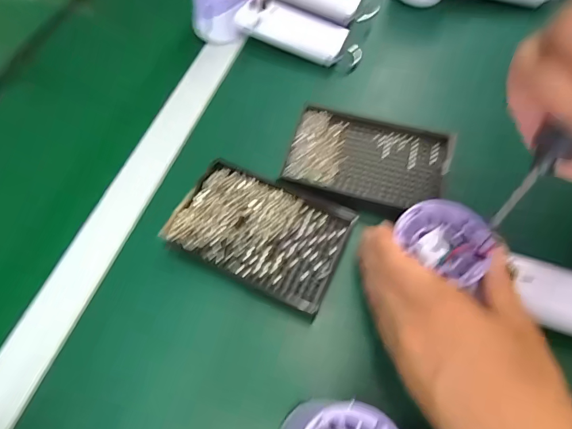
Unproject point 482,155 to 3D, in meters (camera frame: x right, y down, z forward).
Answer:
(0.212, -0.064, 0.437)

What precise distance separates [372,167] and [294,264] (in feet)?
0.39

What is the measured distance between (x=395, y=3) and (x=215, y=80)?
0.24 metres

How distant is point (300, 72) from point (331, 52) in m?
0.04

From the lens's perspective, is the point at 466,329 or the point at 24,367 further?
the point at 24,367

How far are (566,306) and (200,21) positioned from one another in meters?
0.42

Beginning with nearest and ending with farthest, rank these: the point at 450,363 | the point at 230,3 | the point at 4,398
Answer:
the point at 450,363 → the point at 4,398 → the point at 230,3

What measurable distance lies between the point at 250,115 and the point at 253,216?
0.680 feet

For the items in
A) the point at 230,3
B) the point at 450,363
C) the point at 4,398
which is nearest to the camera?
the point at 450,363

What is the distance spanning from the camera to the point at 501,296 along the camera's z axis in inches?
10.12

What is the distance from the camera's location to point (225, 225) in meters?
0.32

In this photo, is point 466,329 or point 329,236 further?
point 329,236

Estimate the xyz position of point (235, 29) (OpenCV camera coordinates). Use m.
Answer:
(-0.056, -0.206, 0.426)

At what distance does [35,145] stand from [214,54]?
0.877ft

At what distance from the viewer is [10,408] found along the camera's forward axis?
256 millimetres

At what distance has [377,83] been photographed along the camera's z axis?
42.7 centimetres

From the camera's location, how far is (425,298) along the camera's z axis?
23.8 centimetres

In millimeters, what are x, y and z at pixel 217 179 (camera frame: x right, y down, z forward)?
(-62, -32, 341)

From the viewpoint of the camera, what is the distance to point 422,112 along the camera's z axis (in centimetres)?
43.4

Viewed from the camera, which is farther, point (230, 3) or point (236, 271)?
point (230, 3)

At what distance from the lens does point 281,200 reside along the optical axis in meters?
0.33

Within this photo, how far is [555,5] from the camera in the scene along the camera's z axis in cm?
47.2

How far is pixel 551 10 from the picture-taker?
471 mm
